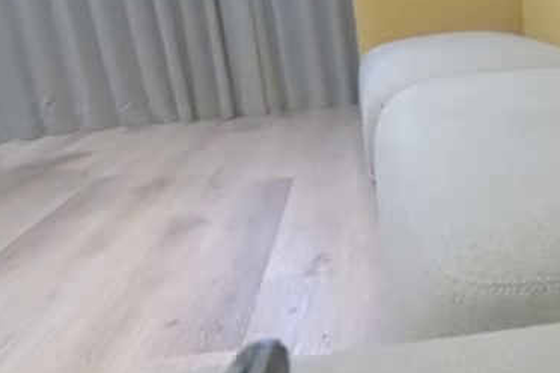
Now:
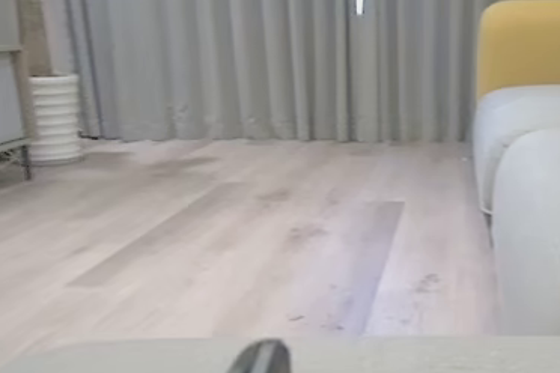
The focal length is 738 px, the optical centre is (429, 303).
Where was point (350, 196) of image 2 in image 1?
[234, 177]
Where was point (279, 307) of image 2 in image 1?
[153, 313]
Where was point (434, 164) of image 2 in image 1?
[326, 132]
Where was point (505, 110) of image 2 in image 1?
[383, 67]
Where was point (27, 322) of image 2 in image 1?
out of view
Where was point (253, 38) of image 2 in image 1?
[115, 17]
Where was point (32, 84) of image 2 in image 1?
out of view
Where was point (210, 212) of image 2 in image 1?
[80, 213]
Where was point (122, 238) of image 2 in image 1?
out of view
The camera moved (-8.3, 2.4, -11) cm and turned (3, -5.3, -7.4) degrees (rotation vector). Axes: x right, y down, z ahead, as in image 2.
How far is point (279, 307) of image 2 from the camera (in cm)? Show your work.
Match in image 1: (153, 313)
Lens distortion: small
Corrected for the turn = (153, 313) rotated by (-3, 5.3, 7.4) degrees = (227, 320)
Parallax in x = 227 − 279 = -52 px
Pixels from centre = 227 − 429 = -202 px
Depth = (focal length × move right − pixels from centre × move ahead) / parallax = (738 × (-8.3) − (-202) × (-11)) / (-52) = (-6125.4 − 2222) / (-52) = -8347.4 / (-52) = 160.5 cm
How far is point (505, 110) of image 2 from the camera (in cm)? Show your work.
Match in image 1: (383, 67)
Lens distortion: small
Corrected for the turn = (383, 67) rotated by (-3, 5.3, 7.4) degrees = (479, 109)
Parallax in x = 479 − 505 = -26 px
Pixels from centre = 479 − 429 = 50 px
Depth = (focal length × move right − pixels from centre × move ahead) / parallax = (738 × (-8.3) − 50 × (-11)) / (-26) = (-6125.4 − (-550)) / (-26) = -5575.4 / (-26) = 214.4 cm
